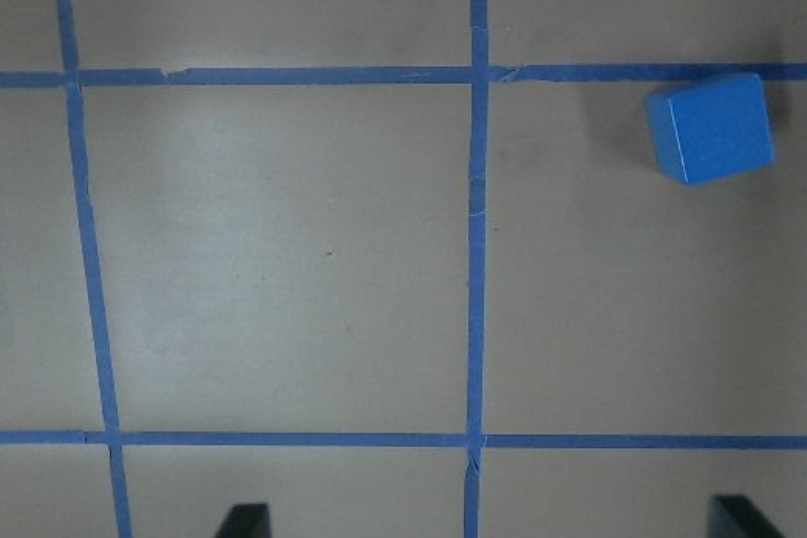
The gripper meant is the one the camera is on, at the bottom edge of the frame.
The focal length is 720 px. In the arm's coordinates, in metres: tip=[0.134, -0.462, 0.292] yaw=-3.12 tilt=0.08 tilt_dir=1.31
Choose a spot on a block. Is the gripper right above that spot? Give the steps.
Block: at (711, 132)
Spot straight below the gripper: (463, 266)
Offset right in the picture: about 0.133 m
Offset up in the picture: about 0.081 m
Picture right, in the arm's axes = (cos(yaw), sin(yaw)) = (cos(-3.12), sin(-3.12)) = (-1.000, -0.022)
Picture up, in the arm's axes = (-sin(yaw), cos(yaw)) = (0.022, -1.000)
Move = offset right * picture right + offset up * picture up = 0.133 * (-1.000, -0.022) + 0.081 * (0.022, -1.000) = (-0.131, -0.084) m
Target = tip + move = (0.134, -0.462) + (-0.131, -0.084) = (0.003, -0.546) m
Distance to move = sqrt((-0.131)^2 + (-0.084)^2) = 0.156 m
Lined up (within 0.02 m)? 0.156 >= 0.02, so no
